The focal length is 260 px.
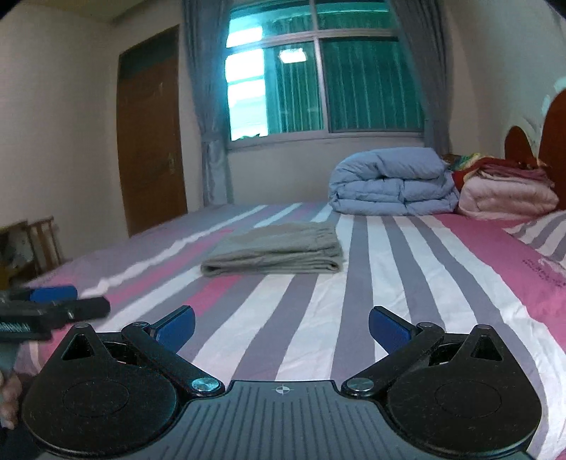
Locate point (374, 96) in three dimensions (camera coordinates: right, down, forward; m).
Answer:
(0.691, -1.099, 1.662)

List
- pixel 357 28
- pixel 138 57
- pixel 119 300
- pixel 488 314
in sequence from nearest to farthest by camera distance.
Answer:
pixel 488 314 → pixel 119 300 → pixel 357 28 → pixel 138 57

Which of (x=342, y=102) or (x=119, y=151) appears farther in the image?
(x=119, y=151)

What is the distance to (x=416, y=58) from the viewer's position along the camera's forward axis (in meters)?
1.338

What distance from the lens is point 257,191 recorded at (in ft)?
6.387

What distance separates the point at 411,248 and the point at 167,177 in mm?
2009

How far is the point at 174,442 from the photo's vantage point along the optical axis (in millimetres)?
36

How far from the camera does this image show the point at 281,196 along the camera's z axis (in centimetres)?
191.6

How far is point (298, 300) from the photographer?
408 mm

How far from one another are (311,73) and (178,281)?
1.886 m

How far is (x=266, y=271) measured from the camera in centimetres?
51.8

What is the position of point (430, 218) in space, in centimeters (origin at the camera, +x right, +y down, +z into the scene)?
(53.4, -8.9, 83.7)

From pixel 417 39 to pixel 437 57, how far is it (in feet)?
0.662

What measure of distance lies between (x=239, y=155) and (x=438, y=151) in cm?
147.8

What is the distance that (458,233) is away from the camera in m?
0.647

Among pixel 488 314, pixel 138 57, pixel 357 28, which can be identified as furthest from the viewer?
pixel 138 57

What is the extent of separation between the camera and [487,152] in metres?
1.372

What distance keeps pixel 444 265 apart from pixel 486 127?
5.416ft

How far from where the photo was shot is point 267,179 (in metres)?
1.915

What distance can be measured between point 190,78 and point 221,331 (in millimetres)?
2019

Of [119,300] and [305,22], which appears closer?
[119,300]

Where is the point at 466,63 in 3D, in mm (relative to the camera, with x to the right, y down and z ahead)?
(1435, -1401, 1291)
